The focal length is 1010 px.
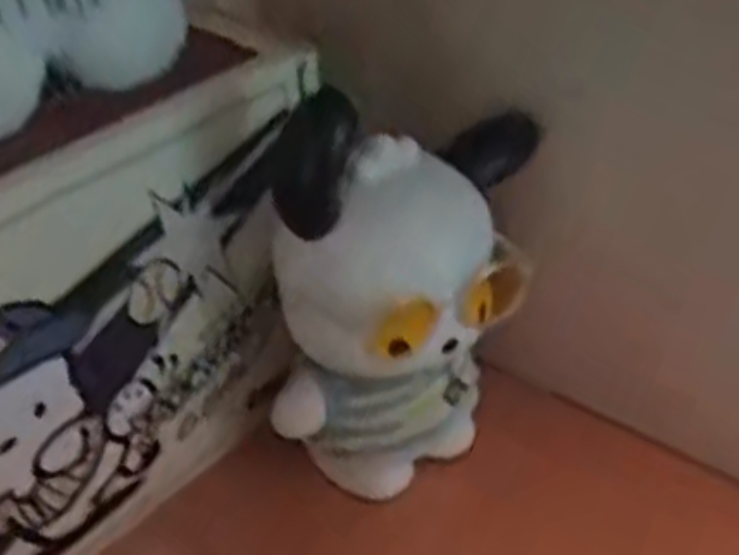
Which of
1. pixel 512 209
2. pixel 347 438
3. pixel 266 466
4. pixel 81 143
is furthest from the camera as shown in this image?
pixel 512 209

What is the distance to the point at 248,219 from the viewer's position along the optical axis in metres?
0.42

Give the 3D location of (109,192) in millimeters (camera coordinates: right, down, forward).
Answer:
(-99, -33, 388)

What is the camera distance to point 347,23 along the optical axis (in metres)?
0.61

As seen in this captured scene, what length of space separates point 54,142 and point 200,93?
5.8cm

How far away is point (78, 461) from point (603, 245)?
287 millimetres

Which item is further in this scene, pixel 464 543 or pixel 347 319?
pixel 464 543

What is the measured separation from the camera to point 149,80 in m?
0.40

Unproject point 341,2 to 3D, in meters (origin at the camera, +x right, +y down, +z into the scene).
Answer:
(-0.016, -0.162, 0.596)

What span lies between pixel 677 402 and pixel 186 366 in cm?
22.8

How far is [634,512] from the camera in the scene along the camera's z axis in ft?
1.67

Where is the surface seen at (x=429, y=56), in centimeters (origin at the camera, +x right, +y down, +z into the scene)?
(3.3, -12.2, 55.6)

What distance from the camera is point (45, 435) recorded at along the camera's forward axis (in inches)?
15.43

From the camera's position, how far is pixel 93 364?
40.1cm

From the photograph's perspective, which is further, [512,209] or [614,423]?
[512,209]

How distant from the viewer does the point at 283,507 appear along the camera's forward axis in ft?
1.73

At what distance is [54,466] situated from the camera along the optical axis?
0.40m

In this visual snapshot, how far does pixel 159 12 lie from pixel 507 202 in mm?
259

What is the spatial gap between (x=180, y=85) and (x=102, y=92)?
3.1 centimetres

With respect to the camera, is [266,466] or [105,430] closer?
[105,430]

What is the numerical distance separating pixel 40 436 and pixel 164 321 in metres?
0.07

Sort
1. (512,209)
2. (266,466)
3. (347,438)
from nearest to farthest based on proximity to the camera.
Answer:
(347,438), (266,466), (512,209)

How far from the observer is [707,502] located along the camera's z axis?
0.49m
